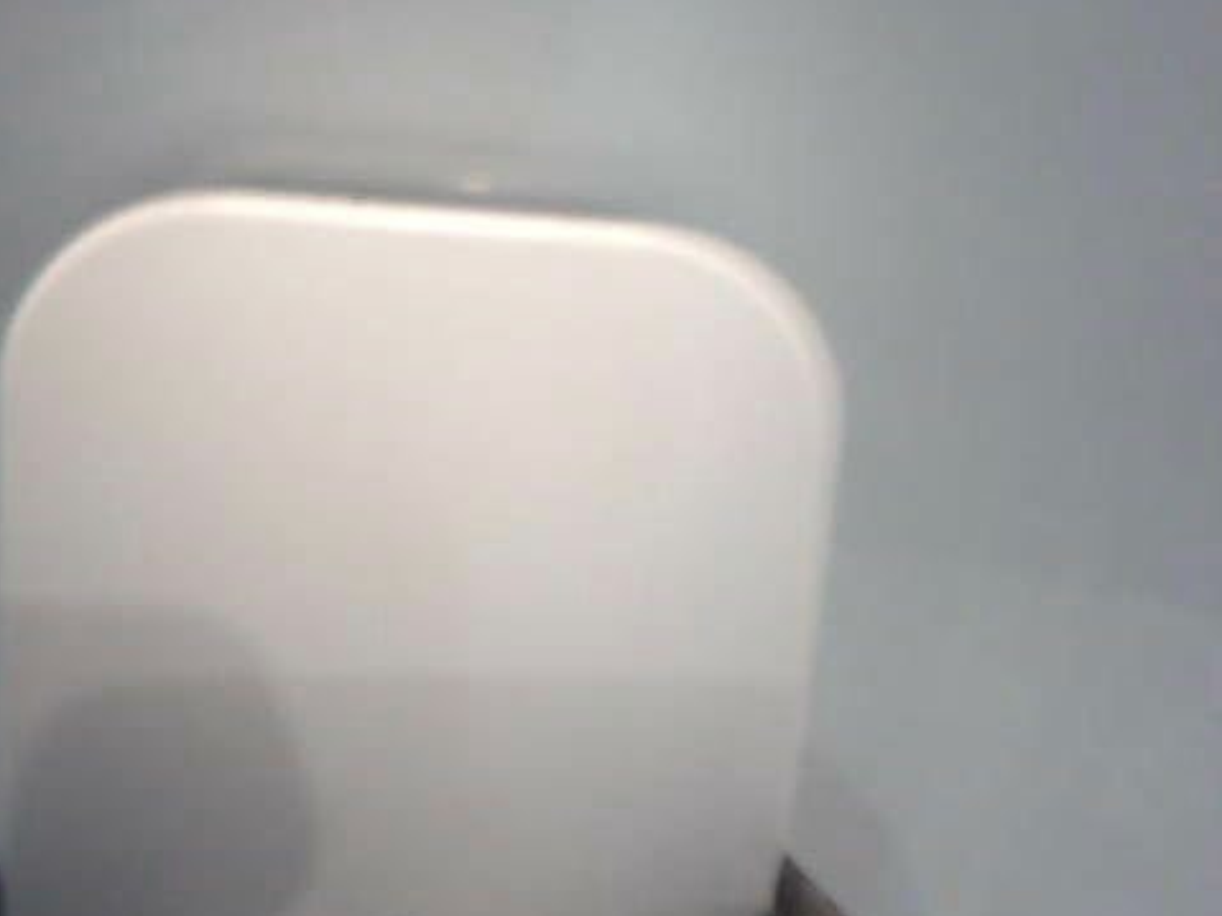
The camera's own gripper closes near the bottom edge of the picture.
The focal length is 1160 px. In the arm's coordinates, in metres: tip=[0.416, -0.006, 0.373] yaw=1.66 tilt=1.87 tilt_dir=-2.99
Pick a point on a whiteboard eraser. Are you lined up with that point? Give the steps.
Whiteboard eraser: at (422, 623)
Going straight down, the gripper lands at: (375, 889)
Error right in the picture ~ -0.001 m
Error up in the picture ~ 0.000 m
Picture right, in the arm's axes = (cos(yaw), sin(yaw)) = (cos(1.66), sin(1.66)) = (-0.089, 0.996)
Picture up, in the arm's axes = (-sin(yaw), cos(yaw)) = (-0.996, -0.089)
Move = error right * picture right + error up * picture up = -0.001 * (-0.089, 0.996) + 0.000 * (-0.996, -0.089) = (0.000, -0.001) m
Goal = tip + move = (0.416, -0.006) + (0.000, -0.001) = (0.416, -0.007) m
Length of the move = sqrt(0.000**2 + (-0.001)**2) = 0.001 m
Lined up (within 0.02 m)? 0.001 < 0.02, so yes
